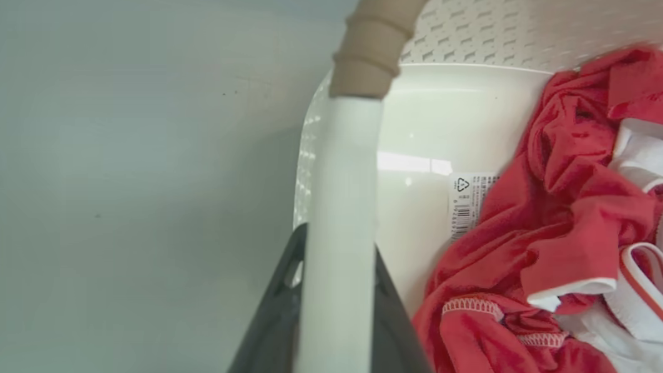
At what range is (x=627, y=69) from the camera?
190mm

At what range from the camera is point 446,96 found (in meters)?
0.215

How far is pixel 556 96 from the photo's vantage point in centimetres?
20.9

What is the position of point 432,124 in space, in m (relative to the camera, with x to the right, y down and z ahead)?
(0.054, -0.033, 0.218)

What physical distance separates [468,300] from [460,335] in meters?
0.016

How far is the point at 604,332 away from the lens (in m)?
0.177

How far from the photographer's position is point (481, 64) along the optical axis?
20.9 cm

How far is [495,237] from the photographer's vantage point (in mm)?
208

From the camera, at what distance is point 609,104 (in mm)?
194

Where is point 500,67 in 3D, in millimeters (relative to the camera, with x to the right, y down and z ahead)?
(86, -60, 210)

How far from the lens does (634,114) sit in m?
0.185

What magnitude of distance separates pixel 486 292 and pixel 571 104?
0.339 ft

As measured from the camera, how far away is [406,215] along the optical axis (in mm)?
218

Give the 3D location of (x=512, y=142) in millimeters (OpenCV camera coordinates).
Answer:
(101, -24, 227)
